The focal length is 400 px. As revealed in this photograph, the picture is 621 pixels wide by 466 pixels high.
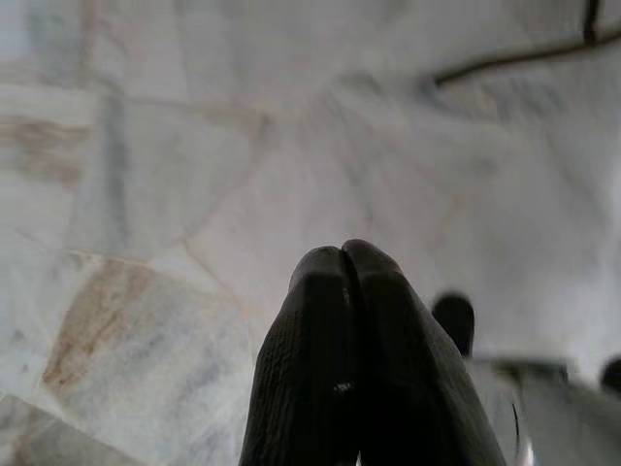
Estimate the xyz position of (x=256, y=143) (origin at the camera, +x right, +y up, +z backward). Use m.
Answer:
(-0.107, 0.174, -0.760)

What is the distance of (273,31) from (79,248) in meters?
0.594

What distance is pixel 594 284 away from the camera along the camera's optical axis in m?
0.632

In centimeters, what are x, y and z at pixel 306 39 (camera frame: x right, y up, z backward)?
(-1.2, 39.7, -80.1)

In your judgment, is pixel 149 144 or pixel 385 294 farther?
pixel 149 144

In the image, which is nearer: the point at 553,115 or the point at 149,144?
the point at 553,115

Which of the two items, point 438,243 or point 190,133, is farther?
point 190,133

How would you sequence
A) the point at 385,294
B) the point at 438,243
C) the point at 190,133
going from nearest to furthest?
the point at 385,294 → the point at 438,243 → the point at 190,133

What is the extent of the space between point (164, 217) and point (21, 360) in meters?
0.389

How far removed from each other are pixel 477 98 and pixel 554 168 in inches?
7.14

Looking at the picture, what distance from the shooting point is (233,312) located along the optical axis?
714mm

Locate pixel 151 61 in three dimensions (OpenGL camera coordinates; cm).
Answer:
(-34.1, 36.6, -83.3)

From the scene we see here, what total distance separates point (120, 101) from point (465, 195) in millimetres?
723

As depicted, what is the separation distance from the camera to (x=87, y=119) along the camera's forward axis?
33.03 inches

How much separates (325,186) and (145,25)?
543 millimetres

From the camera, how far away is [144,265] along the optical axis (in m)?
0.750

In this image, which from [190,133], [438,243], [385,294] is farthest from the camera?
[190,133]

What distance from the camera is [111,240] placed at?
774 mm

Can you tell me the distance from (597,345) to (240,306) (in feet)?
1.951

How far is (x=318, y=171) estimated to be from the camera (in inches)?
28.50

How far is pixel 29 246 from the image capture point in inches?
31.76

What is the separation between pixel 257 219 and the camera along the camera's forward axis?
2.393 feet

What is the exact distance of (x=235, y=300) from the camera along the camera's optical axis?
71.5cm
